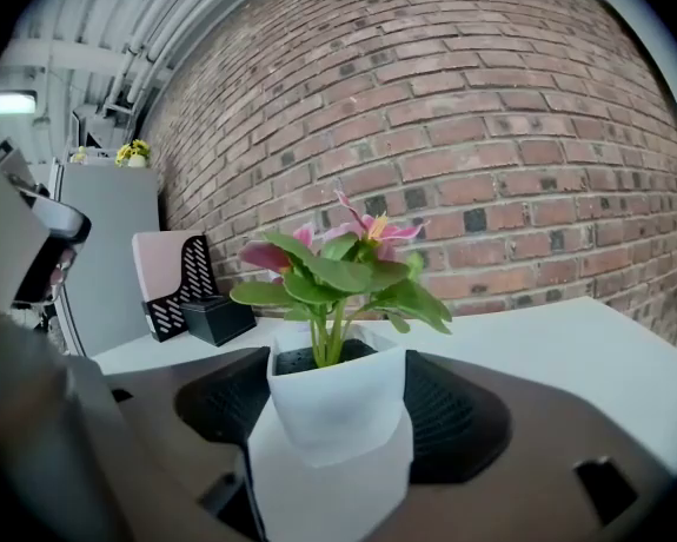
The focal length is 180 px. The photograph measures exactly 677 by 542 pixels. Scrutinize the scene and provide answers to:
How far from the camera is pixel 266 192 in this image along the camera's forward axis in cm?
42.9

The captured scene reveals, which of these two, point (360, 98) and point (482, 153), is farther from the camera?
point (360, 98)

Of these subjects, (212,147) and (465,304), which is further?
(212,147)

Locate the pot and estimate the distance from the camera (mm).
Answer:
[334, 409], 70 mm

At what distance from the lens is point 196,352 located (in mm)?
336

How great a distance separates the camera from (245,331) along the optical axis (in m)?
0.41

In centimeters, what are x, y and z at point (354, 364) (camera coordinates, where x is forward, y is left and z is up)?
(6.9, -0.7, -3.9)

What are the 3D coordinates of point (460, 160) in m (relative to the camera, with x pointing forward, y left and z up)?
(0.252, -0.224, 0.200)

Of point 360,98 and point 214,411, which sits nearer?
point 214,411

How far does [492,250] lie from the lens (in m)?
0.26

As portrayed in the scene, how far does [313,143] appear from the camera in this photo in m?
0.35

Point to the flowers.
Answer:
[343, 262]

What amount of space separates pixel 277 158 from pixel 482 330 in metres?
0.57

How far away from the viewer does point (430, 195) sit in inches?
11.40

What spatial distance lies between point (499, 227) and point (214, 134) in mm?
892

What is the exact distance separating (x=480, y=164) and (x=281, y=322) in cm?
57.1

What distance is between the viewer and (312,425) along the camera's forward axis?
0.222 ft

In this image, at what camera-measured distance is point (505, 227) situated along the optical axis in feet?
0.81

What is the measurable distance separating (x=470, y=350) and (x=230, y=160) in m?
0.76
